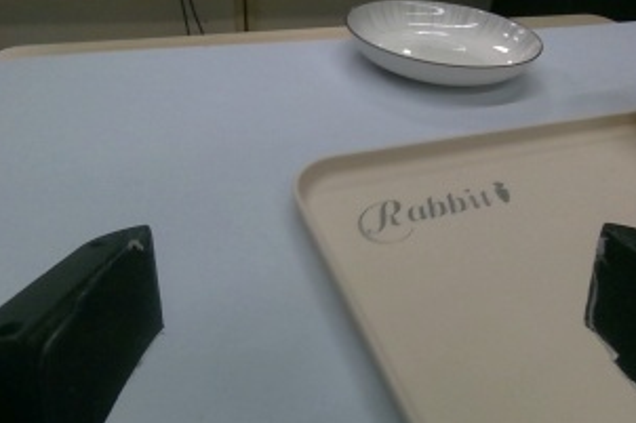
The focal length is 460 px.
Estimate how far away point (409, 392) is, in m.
0.175
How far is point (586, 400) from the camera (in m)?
0.177
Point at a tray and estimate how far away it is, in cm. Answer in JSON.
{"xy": [455, 224], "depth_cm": 25.3}
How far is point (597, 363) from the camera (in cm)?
19.1
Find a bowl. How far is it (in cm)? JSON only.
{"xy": [449, 45], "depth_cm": 46.4}
